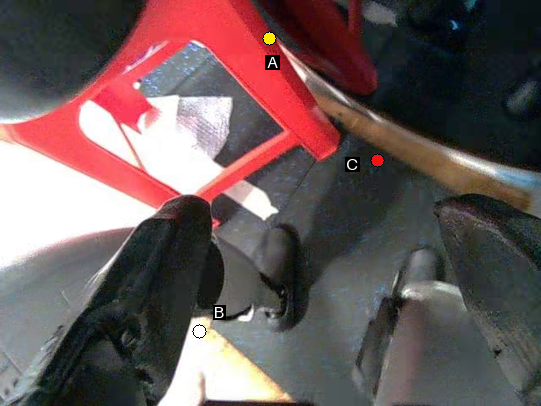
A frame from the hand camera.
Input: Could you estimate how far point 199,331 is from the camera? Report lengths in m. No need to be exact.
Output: 0.65 m
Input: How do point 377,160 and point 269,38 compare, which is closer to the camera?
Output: point 269,38
